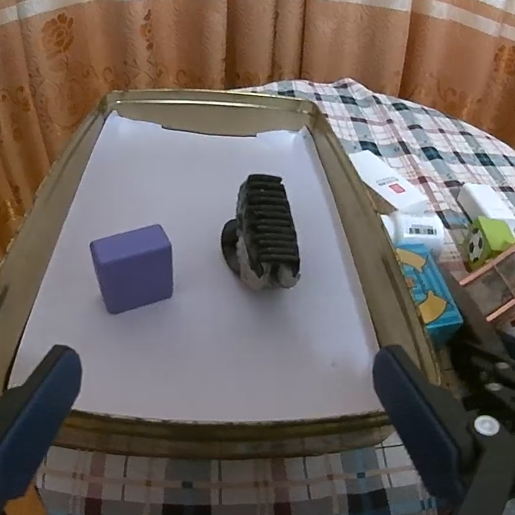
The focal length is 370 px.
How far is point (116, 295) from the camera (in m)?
0.182
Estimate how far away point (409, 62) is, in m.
0.575
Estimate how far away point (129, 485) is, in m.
0.133
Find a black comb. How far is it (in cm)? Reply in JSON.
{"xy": [261, 250], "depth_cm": 18.0}
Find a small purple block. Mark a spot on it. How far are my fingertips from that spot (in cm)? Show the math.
Where the fingertips would meet: at (224, 341), depth ≈ 13.1 cm
Small purple block: at (134, 261), depth ≈ 17.5 cm
Ahead = object depth − fingertip depth = 17.5 − 13.1 = 4.4 cm
Right of the fingertips ≈ -4.4 cm
Down from the fingertips ≈ -2.7 cm
Total distance = √(ahead² + right² + down²) = √(4.4² + (-4.4)² + (-2.7)²) = 6.8 cm
